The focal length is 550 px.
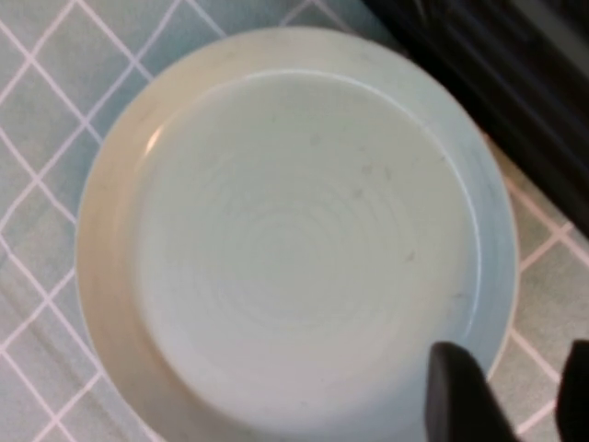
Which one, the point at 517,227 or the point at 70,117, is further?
the point at 70,117

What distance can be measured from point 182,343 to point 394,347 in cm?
10.6

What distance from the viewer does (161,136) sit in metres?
0.288

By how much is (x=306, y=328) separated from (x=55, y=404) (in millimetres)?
163

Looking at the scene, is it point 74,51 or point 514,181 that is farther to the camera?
point 74,51

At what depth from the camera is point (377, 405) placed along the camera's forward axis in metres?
0.260

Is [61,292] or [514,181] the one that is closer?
[514,181]

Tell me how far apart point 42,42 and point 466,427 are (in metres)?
0.327

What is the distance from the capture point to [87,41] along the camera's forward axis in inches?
12.52

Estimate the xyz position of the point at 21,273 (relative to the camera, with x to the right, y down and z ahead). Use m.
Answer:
(-0.156, 0.027, 0.331)

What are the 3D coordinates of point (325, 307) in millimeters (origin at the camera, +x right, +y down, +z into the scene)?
(19, 39, 272)

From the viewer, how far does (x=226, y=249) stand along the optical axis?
11.15 inches

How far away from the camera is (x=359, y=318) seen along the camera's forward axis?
0.269 metres

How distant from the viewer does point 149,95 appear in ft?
0.923

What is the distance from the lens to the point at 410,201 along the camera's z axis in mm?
260

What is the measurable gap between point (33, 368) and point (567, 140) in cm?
30.6

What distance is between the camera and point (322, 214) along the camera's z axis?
10.68 inches

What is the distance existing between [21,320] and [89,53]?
16.1cm

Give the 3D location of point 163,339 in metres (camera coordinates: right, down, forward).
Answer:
(-0.064, 0.058, 0.287)

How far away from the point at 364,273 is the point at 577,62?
0.413 feet

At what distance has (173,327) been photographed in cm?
28.7
